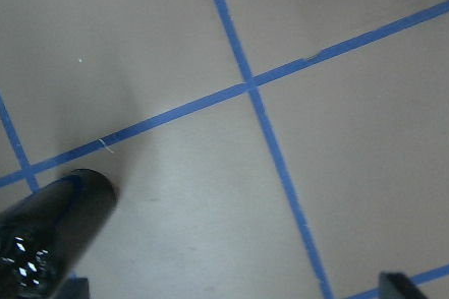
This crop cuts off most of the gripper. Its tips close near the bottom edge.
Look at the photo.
Q: Would lining up on the bottle at pixel column 22, row 253 mean heading right? Reply YES or NO.
A: NO
Q: How far is the bottle at pixel column 22, row 253 beyond where the jaws currently end, along the gripper axis? Give it in centimeters. Just the number.
A: 14.3
